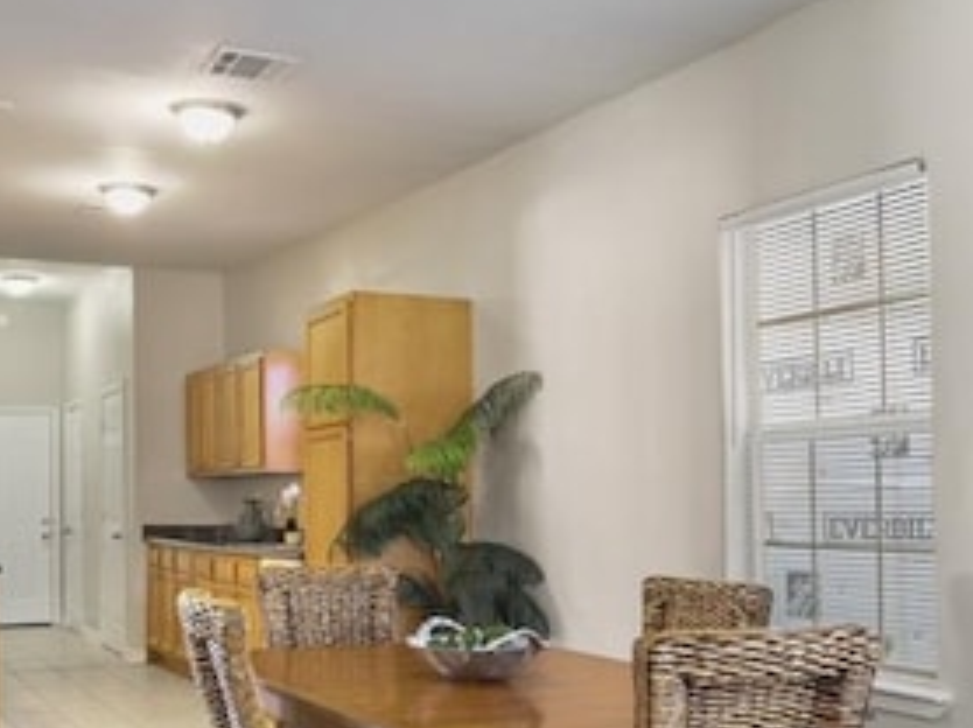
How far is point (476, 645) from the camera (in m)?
2.826
